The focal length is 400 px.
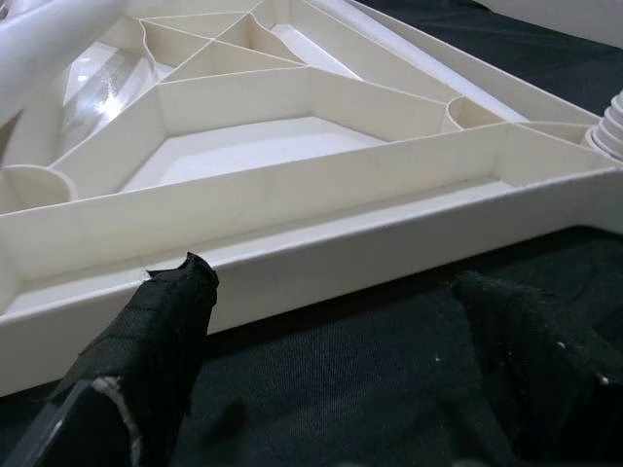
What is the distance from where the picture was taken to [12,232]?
0.139m

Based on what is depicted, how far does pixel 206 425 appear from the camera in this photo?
0.407 ft

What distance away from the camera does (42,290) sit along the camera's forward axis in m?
0.152

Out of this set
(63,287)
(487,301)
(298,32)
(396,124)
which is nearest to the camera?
(487,301)

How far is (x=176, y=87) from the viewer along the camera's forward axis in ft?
0.754

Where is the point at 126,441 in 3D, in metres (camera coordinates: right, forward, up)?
(-0.029, 0.061, -0.033)

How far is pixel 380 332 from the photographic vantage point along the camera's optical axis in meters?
0.151

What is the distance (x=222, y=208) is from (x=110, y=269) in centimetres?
5.1

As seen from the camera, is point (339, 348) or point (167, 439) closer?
point (167, 439)

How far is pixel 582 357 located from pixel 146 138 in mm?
225

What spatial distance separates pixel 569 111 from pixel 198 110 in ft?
0.707

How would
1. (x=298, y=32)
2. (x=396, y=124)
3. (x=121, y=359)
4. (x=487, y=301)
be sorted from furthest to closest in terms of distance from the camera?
(x=298, y=32) > (x=396, y=124) > (x=487, y=301) > (x=121, y=359)

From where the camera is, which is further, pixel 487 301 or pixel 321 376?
pixel 321 376

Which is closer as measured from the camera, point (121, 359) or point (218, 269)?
point (121, 359)

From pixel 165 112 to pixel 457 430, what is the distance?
220 millimetres

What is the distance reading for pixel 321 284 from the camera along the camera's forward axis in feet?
0.477

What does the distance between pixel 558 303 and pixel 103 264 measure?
15.6 cm

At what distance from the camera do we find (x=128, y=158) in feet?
0.688

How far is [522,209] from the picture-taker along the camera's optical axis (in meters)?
0.160

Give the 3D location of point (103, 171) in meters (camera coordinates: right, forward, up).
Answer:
(-0.101, 0.189, 0.029)

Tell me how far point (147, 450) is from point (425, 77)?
0.261 metres

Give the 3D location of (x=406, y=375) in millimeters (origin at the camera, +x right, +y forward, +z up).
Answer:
(32, 139, -50)

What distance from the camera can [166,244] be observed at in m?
0.167
